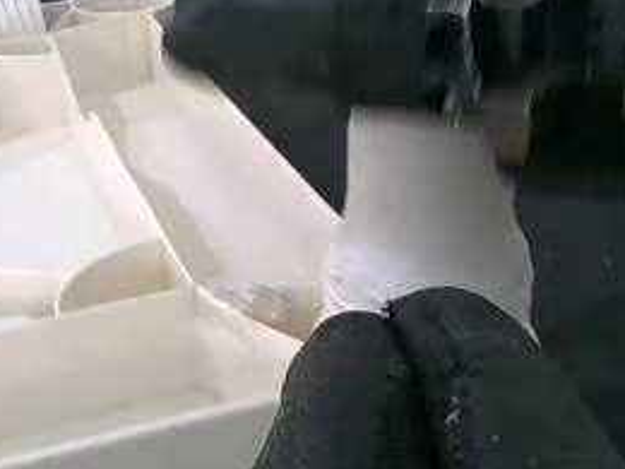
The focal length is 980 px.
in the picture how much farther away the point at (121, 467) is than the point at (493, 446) 0.14 m
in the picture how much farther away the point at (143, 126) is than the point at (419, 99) 0.27 m
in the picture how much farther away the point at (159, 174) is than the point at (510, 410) 0.31 m
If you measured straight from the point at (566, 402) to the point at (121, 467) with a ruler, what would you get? 0.16 m
